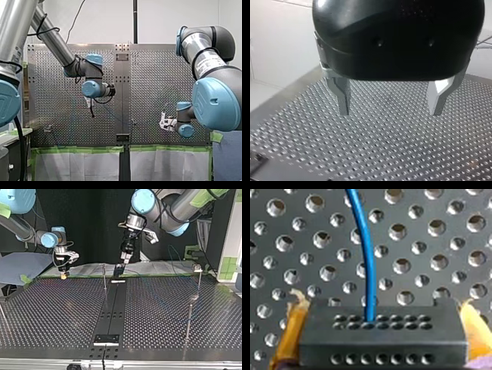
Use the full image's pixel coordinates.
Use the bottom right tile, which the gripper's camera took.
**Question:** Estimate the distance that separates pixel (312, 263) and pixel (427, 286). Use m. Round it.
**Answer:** Best guess: 0.06 metres.

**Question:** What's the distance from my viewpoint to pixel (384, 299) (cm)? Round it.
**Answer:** It's about 25 centimetres away.

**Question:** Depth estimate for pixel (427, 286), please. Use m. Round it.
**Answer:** About 0.25 metres.

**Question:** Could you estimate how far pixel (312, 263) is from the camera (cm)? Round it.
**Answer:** Pixel (312, 263) sits about 24 centimetres away.

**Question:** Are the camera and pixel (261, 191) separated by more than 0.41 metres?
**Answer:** no

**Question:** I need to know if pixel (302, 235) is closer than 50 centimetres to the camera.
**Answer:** yes

